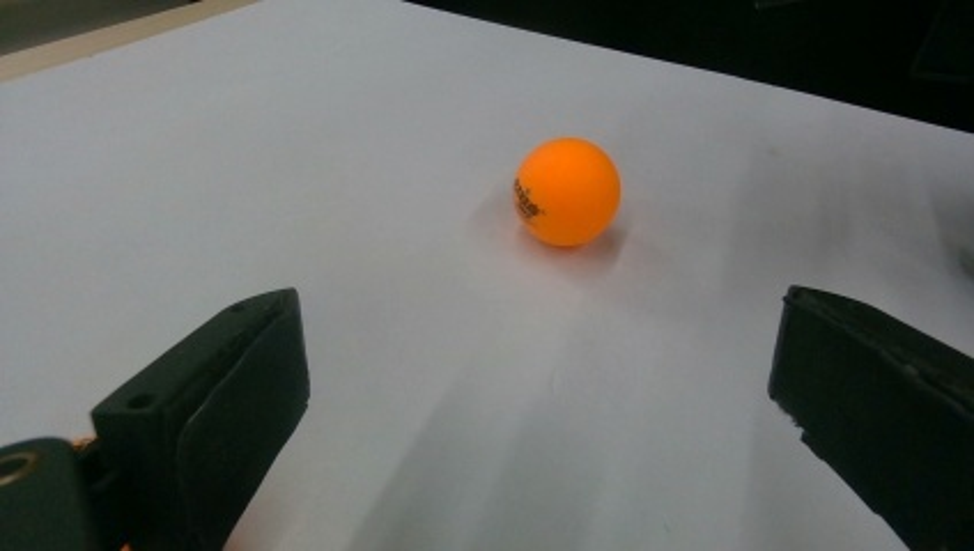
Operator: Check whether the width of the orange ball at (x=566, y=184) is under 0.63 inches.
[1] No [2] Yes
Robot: [1]
